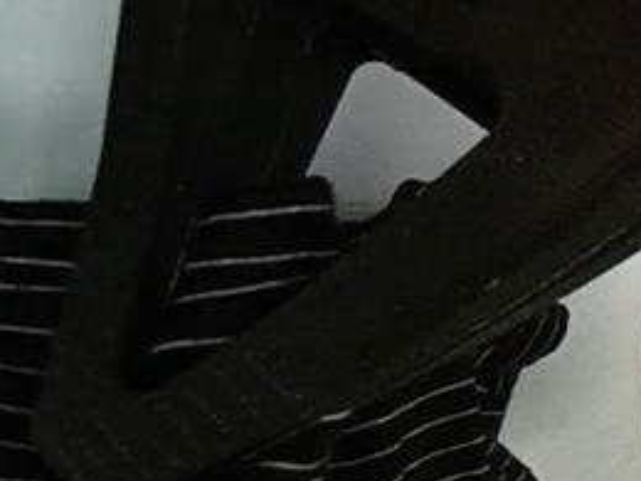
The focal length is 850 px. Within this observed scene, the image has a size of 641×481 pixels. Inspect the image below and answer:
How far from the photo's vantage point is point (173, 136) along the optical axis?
0.09 m

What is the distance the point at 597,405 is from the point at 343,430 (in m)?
0.14

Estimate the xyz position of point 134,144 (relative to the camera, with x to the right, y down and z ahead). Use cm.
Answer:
(-1.9, -1.0, 8.6)

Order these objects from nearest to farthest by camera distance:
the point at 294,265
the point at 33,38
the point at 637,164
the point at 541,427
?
the point at 637,164, the point at 294,265, the point at 33,38, the point at 541,427

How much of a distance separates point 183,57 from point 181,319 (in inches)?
1.15

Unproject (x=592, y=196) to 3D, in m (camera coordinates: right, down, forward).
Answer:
(0.021, -0.003, 0.062)

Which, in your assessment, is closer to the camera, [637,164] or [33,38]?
[637,164]

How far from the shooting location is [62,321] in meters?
0.09

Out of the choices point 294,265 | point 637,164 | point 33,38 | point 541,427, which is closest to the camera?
point 637,164

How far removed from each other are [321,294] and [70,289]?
0.100 feet

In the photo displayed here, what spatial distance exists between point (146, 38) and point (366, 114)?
0.10 metres

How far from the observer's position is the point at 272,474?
0.289 ft

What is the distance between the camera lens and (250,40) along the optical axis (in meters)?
0.09

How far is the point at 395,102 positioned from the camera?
18.6 cm

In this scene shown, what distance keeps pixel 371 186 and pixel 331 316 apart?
10.4 cm

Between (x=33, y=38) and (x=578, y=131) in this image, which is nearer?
(x=578, y=131)

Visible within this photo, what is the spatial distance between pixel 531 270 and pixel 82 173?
89 mm

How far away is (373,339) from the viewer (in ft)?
0.24

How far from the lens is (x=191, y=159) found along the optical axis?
91 millimetres

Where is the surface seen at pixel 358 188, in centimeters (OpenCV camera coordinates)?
(0.8, -1.0, 17.4)

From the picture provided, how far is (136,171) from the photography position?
0.284ft

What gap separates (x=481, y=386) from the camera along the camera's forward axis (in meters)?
0.12
